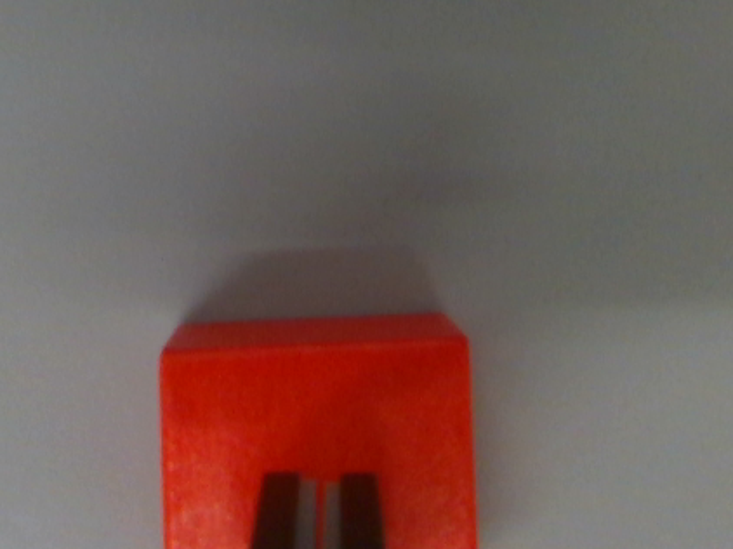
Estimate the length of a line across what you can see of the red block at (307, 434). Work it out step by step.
Real span ≈ 4.3 cm
Edge pixels: (164, 434), (471, 434)
Span in pixels = 471 − 164 = 307 px
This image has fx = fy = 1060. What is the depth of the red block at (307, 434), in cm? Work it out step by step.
Distance = focal length × real span ÷ span in pixels = 1060 × 4.3 ÷ 307 = 14.8 cm
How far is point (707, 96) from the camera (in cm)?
16.9
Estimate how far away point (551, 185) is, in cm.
16.8
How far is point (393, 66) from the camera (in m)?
0.167
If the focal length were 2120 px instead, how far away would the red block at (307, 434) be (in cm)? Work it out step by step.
Distance = focal length × real span ÷ span in pixels = 2120 × 4.3 ÷ 307 = 29.7 cm
